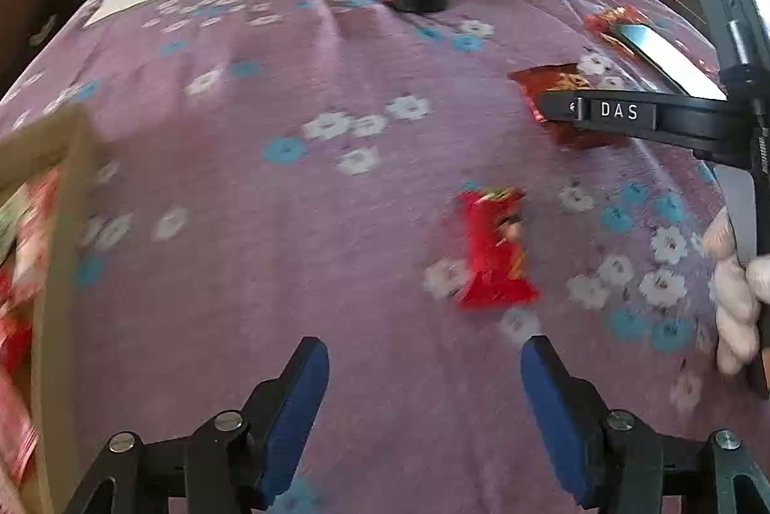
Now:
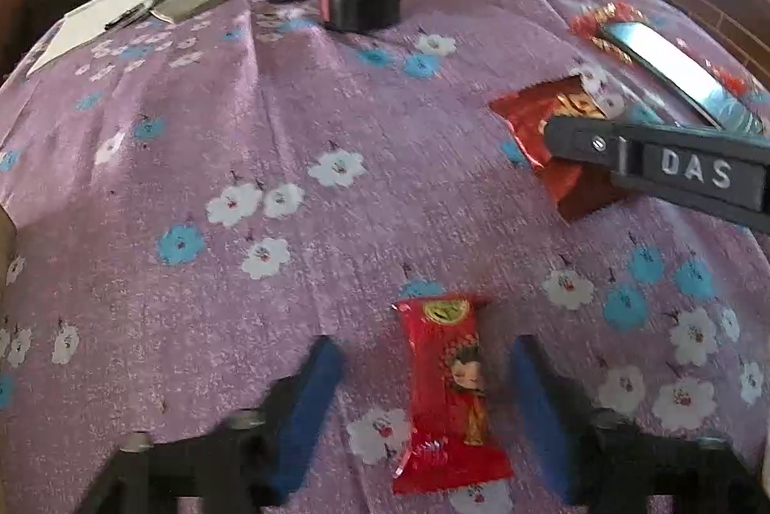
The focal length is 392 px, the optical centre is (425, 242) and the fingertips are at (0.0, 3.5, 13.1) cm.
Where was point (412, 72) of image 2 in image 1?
[460, 47]
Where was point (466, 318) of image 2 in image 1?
[510, 197]
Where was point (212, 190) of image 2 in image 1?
[309, 115]
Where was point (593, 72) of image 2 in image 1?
[600, 59]
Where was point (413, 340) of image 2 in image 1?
[472, 214]
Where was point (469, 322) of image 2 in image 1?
[512, 200]
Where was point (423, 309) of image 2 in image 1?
[479, 194]
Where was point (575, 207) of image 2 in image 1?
[579, 148]
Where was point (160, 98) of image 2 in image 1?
[248, 47]
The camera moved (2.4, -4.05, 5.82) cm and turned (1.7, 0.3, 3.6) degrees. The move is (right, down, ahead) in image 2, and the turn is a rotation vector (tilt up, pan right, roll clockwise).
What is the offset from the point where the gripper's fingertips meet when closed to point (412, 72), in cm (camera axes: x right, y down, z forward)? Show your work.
Match in image 1: (460, 47)
Lens distortion: too large to triangulate
Depth by eye ≈ 21.7 cm
Right of the camera ≈ -0.7 cm
Down from the camera ≈ -10.0 cm
From the fingertips = (right, down, depth) − fingertips = (-0.7, -10.0, 21.7) − (0.0, 3.5, 13.1) = (-0.7, -13.5, 8.6) cm
If I closed now, would that point be between the fingertips? no
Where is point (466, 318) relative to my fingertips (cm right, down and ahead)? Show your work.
Match in image 1: (510, 197)
Lens distortion: small
Corrected for the turn = (510, 197) rotated by (-1.7, -0.3, -3.6) degrees = (505, 204)
Parallax in y = 204 − 318 = -114 px
Pixels from centre = 204 − 242 = -38 px
Depth = (focal length × move down − pixels from centre × move ahead) ÷ parallax = (392 × (-4.05) − (-38) × 5.82) ÷ (-114) = (-1587.6 − (-221.16)) ÷ (-114) = -1366.44 ÷ (-114) = 12.0 cm
Right of the camera = (x − centre x) × depth ÷ focal length = (466 − 425) × 12.0 ÷ 392 = 1.3 cm
Down from the camera = (y − centre y) × depth ÷ focal length = (318 − 242) × 12.0 ÷ 392 = 2.3 cm
From the fingertips = (right, down, depth) − fingertips = (1.3, 2.3, 12.0) − (0.0, 3.5, 13.1) = (1.3, -1.2, -1.1) cm
If I closed now, would that point be between the fingertips? maybe
